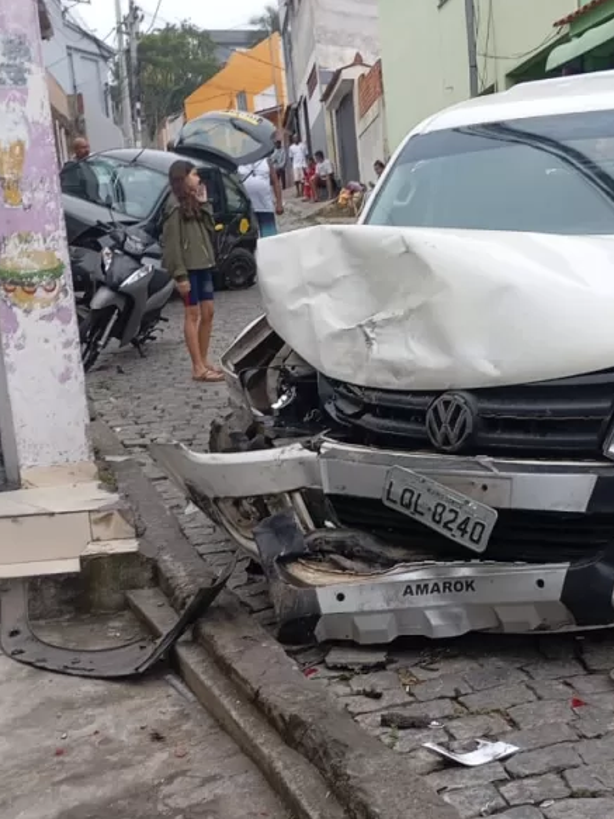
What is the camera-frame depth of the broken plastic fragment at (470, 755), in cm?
357.8
